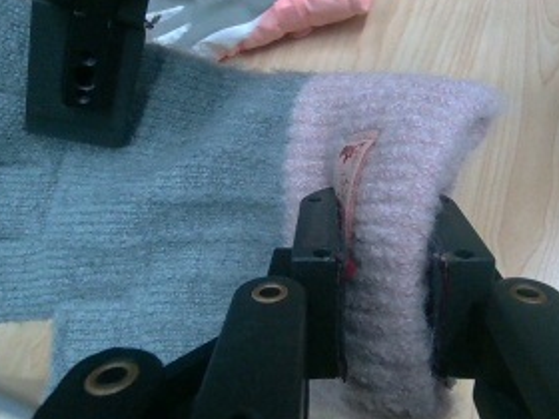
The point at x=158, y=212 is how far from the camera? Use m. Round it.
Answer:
0.11 meters
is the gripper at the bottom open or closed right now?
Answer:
It's partly open, with its jaws on either side of the lilac ribbed part.
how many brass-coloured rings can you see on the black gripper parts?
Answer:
There are three brass-coloured rings.
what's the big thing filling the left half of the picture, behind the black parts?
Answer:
blue-grey knitted fabric
